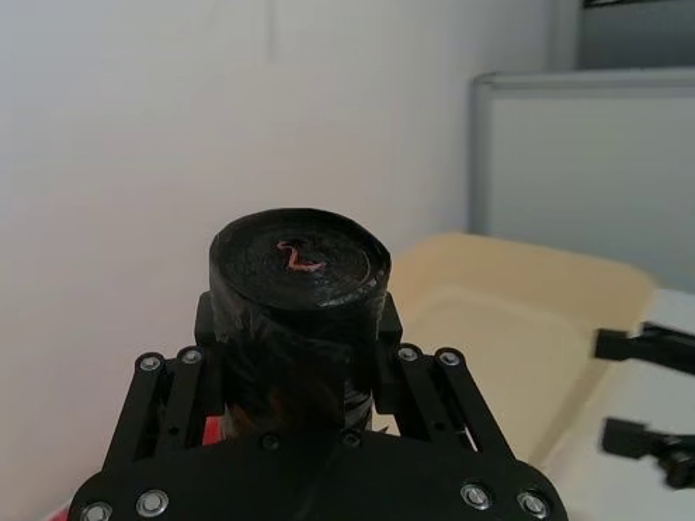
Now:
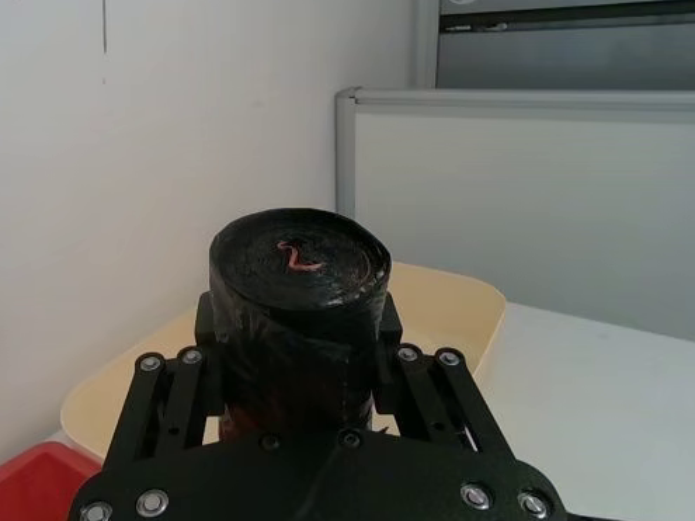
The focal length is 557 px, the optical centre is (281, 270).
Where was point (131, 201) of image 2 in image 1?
[290, 193]
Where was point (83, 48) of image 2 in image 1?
[256, 62]
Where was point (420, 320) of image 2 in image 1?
[556, 306]
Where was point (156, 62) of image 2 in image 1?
[313, 67]
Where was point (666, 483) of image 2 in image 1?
out of view
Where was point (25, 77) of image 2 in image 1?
[212, 91]
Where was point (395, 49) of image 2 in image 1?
[534, 30]
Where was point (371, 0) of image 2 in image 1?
out of view
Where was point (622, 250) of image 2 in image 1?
out of view
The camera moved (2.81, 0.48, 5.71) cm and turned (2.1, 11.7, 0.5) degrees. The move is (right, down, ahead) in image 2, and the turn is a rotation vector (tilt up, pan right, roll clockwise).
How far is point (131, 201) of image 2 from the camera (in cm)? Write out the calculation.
Match in image 1: (290, 193)
Lens distortion: small
Without the rotation = (290, 193) rotated by (-2.1, -11.7, -0.5) degrees = (175, 213)
Parallax in x = 175 − 131 = 44 px
Pixels from centre = 175 − 281 = -106 px
Depth = (focal length × move right − pixels from centre × move ahead) / parallax = (557 × 2.81 − (-106) × 5.71) / 44 = (1565.17 − (-605.26)) / 44 = 2170.43 / 44 = 49.3 cm
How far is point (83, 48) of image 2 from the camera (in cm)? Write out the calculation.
Match in image 1: (256, 62)
Lens distortion: small
Without the rotation = (256, 62) rotated by (-2.1, -11.7, -0.5) degrees = (139, 80)
Parallax in x = 139 − 83 = 56 px
Pixels from centre = 139 − 281 = -142 px
Depth = (focal length × move right − pixels from centre × move ahead) / parallax = (557 × 2.81 − (-142) × 5.71) / 56 = (1565.17 − (-810.82)) / 56 = 2375.99 / 56 = 42.4 cm
